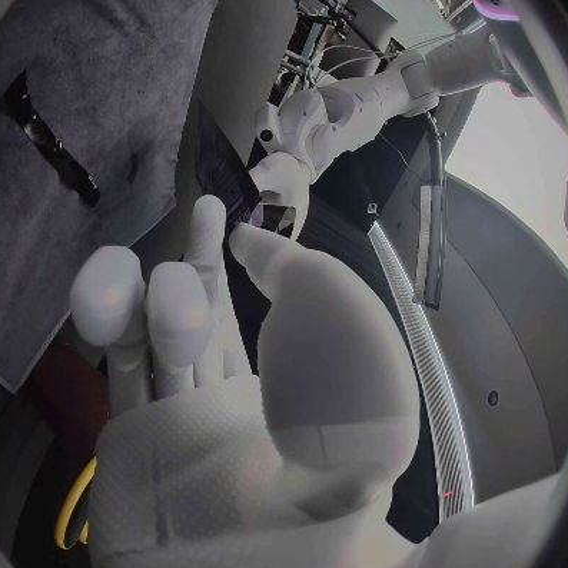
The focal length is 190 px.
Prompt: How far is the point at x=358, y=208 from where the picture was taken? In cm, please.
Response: Around 246 centimeters.

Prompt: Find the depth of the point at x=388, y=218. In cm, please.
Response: I'd say 227 centimeters.

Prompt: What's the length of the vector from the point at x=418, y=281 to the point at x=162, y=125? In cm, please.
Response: Around 79 centimeters.

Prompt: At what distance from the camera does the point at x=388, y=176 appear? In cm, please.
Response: Looks like 229 centimeters.

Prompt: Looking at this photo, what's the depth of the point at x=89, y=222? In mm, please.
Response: About 127 millimeters from the camera.

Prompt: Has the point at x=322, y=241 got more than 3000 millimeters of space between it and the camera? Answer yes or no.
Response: no

